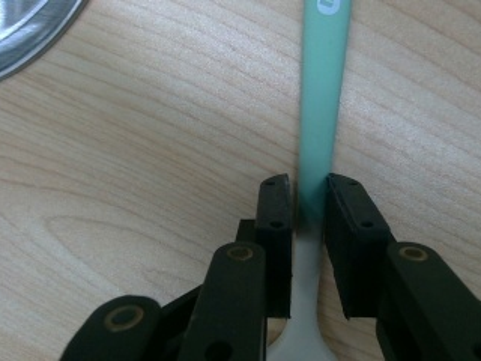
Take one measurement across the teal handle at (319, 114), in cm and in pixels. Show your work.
Physical size ≈ 1.1 cm
Opposite edges: (301, 114), (337, 115)
Apparent size = √((337 - 301)² + (115 - 114)²) = 36 px
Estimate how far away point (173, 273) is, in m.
0.121
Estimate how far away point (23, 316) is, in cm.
12.6
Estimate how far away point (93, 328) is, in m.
0.053
